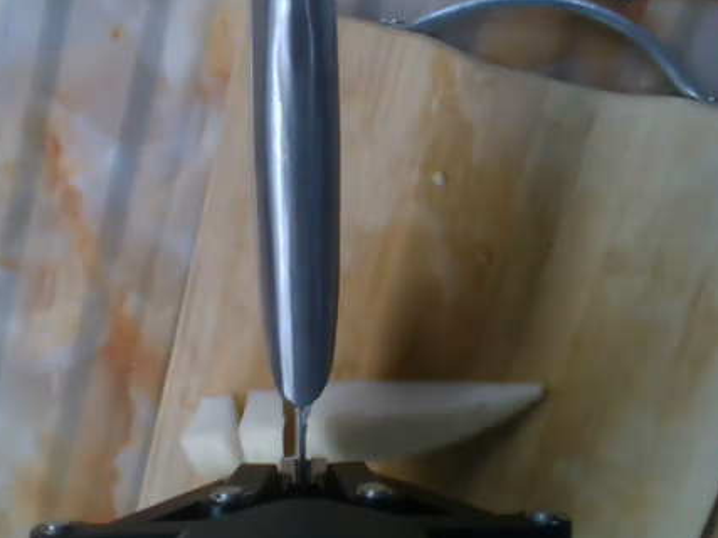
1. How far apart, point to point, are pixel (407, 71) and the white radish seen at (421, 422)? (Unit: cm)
Approx. 13.6 cm.
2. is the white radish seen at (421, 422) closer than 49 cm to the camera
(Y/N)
Y.
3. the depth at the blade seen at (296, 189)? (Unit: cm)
Approx. 14.7 cm.
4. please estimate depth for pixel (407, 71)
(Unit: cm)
Approx. 29.0 cm.
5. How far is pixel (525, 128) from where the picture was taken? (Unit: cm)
Approx. 29.5 cm.
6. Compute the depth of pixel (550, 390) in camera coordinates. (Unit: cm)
Approx. 32.0 cm.
